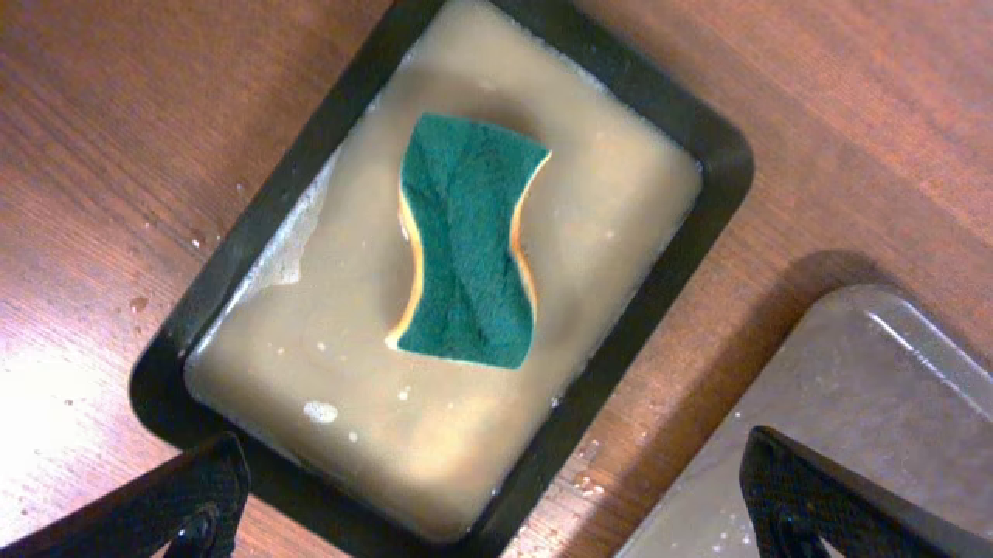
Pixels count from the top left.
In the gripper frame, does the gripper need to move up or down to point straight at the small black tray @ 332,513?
down
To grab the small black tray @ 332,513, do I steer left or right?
left
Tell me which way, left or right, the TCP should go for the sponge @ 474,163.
left
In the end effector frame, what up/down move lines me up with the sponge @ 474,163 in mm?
up 17 millimeters
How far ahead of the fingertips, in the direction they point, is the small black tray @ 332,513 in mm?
101 millimeters
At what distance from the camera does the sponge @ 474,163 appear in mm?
237 millimeters
